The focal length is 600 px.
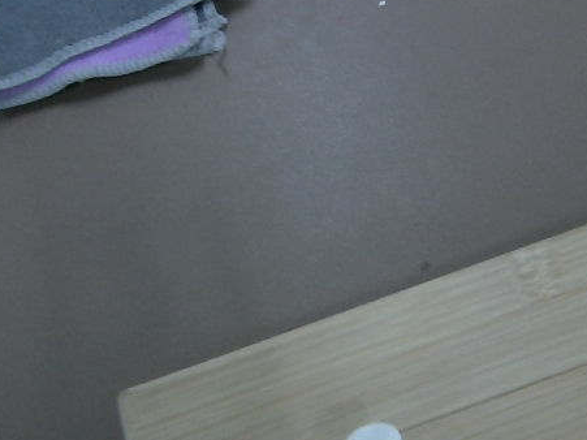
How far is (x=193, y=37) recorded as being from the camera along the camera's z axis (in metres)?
0.263

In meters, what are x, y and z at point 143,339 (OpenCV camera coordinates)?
(-0.055, 0.044, 0.222)

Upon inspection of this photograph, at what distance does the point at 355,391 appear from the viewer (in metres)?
0.191

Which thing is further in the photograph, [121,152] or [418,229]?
[121,152]

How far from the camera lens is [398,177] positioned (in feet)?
0.773

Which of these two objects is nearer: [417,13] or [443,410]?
[443,410]

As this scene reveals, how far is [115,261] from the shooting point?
0.235 meters

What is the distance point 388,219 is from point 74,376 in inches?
5.06

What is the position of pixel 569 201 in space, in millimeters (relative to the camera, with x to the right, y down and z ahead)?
(104, -7, 224)

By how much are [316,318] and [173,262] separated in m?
0.060

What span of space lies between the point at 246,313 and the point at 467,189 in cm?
9.7

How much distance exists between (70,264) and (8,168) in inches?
2.16

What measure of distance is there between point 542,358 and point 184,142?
0.160 metres

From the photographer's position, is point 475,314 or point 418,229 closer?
point 475,314

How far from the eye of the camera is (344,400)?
19.0 cm

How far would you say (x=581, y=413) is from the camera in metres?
0.180

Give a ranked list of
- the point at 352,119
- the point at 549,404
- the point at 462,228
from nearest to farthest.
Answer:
the point at 549,404
the point at 462,228
the point at 352,119

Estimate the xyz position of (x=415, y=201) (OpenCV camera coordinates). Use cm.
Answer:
(4.7, -0.7, 23.1)

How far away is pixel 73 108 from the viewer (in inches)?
10.44

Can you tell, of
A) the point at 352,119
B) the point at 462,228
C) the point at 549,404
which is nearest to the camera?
the point at 549,404

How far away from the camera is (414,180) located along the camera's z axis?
0.770ft

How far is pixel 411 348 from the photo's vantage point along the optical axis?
194mm

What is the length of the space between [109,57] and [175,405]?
15.2 centimetres
